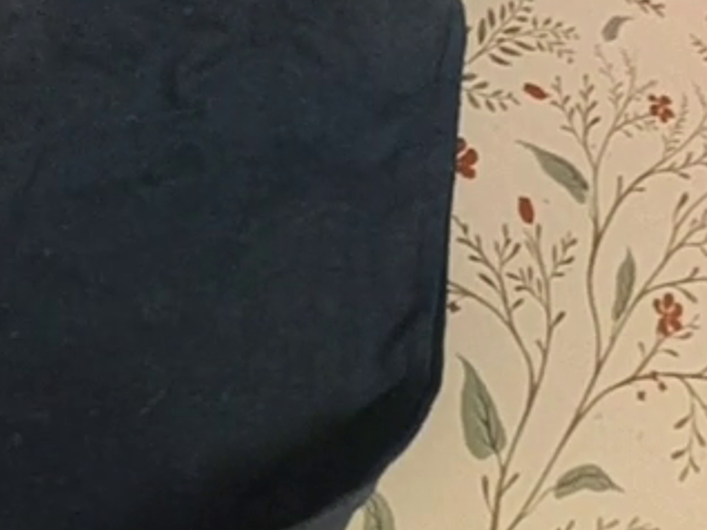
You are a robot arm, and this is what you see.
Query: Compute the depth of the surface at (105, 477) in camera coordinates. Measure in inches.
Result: Somewhere near 7.3 inches.
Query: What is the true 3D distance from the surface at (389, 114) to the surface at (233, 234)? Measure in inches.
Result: The distance is about 2.6 inches.
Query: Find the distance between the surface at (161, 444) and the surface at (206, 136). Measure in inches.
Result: The distance is about 3.6 inches.
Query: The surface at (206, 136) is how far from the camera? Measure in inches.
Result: The surface at (206, 136) sits about 8.8 inches away.
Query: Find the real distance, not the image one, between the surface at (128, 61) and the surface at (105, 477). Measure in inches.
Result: 4.7 inches or so.
